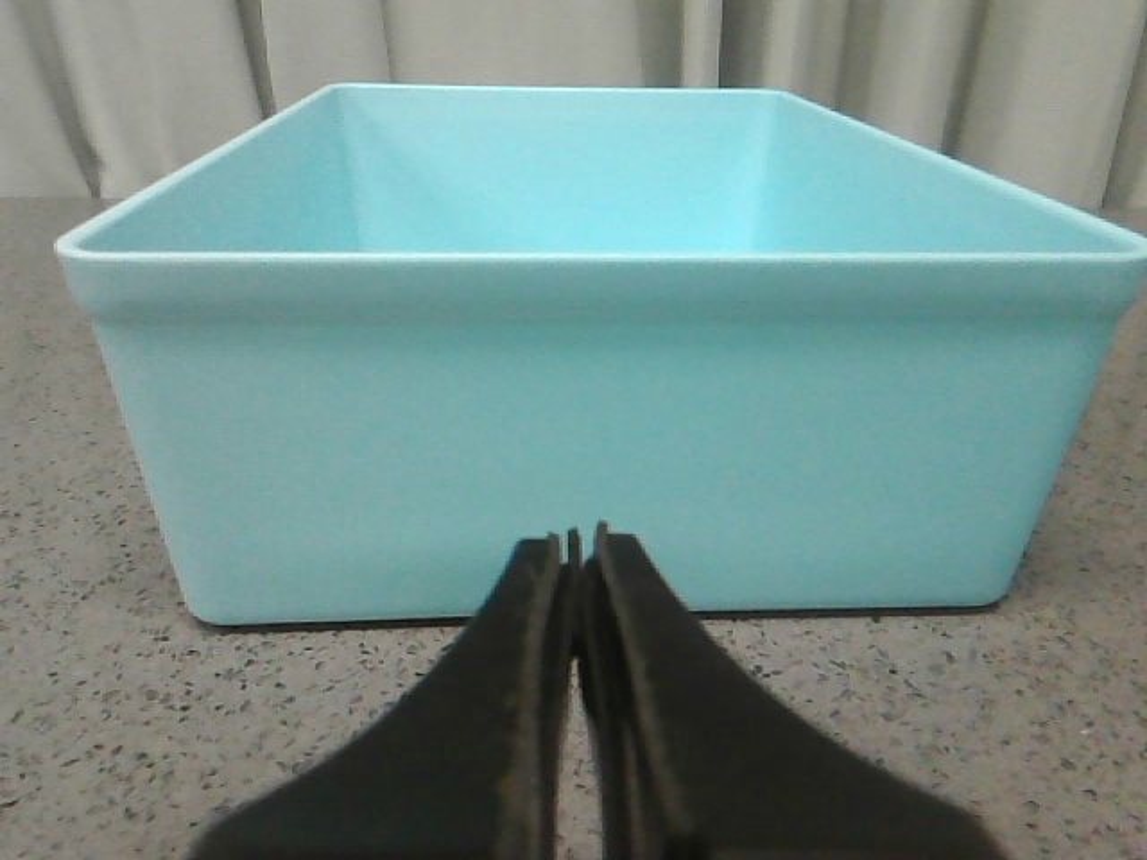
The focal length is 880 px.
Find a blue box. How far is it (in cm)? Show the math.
Position in the image: (592, 412)
Opposite edges: (105, 359), (1112, 335)
Span in the image = sqrt((1112 - 105)^2 + (359 - 335)^2) = 1007 px
Physical span ≈ 22.1 cm
Depth = focal length * physical span / span in the image = 880 * 22.1 / 1007 = 19.3 cm
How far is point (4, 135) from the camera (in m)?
0.639
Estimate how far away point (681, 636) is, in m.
0.090
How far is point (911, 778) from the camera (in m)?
0.189
